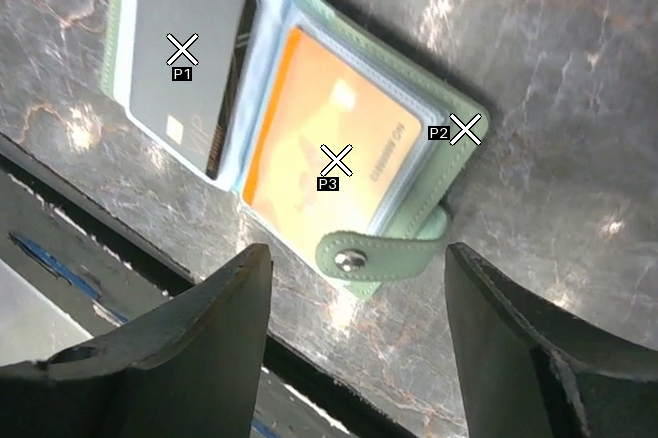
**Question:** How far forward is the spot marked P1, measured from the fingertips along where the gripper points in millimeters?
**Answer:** 85mm.

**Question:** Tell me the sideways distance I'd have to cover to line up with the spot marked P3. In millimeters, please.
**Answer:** 8mm left.

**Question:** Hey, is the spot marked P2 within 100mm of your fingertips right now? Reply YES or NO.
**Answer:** YES.

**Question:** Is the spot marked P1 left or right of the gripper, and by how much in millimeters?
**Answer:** 66mm left.

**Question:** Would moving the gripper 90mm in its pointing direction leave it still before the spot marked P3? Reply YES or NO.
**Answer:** NO.

